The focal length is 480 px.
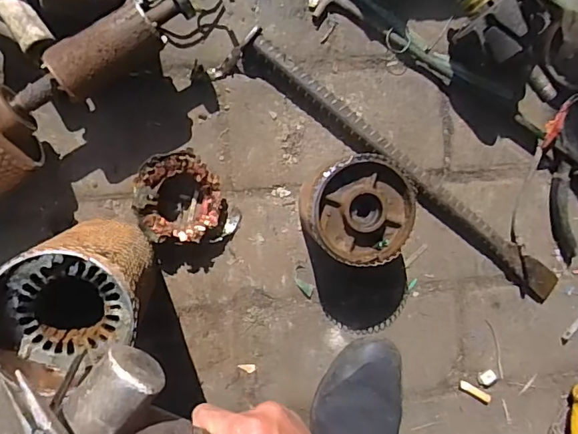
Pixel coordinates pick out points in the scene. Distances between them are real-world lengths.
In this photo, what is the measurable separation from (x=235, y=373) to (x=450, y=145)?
1.144 feet

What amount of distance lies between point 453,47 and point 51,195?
444mm

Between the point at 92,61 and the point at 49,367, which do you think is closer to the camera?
the point at 49,367

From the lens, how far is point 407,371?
1.812ft

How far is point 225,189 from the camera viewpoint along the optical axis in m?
0.51

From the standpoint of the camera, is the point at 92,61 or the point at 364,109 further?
the point at 364,109

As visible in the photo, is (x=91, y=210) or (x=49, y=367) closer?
(x=49, y=367)

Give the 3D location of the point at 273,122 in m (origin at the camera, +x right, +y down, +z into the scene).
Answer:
(-0.016, -0.099, 0.508)

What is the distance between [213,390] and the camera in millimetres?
531

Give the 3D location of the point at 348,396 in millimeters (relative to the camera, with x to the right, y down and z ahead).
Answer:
(62, 188, 507)

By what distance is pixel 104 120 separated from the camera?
19.11 inches

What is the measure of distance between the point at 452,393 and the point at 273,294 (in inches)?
9.70

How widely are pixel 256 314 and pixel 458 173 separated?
0.903 ft

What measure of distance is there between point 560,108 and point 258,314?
0.39 metres

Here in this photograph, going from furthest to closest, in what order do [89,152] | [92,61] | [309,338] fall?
[309,338] → [89,152] → [92,61]

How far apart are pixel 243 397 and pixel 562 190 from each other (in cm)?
43.0

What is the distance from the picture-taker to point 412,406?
1.845ft

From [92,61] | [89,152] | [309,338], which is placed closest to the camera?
[92,61]

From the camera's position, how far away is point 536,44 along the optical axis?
533mm

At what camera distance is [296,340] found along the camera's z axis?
1.770 ft

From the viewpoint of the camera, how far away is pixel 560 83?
0.53 meters

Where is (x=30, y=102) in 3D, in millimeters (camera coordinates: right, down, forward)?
(-224, -99, 420)

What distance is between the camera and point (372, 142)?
0.50 m
